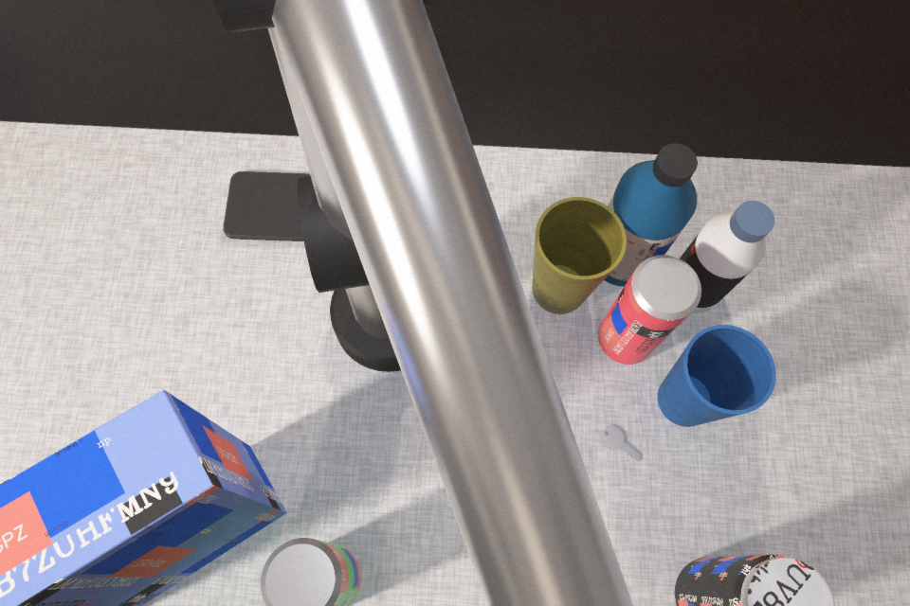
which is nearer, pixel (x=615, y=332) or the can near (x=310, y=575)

The can near (x=310, y=575).

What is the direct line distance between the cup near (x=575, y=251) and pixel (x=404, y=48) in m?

0.415 m.

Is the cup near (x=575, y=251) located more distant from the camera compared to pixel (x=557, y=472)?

Yes.

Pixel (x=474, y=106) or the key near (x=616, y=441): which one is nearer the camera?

The key near (x=616, y=441).

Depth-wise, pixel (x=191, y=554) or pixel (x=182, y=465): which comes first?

Pixel (x=182, y=465).

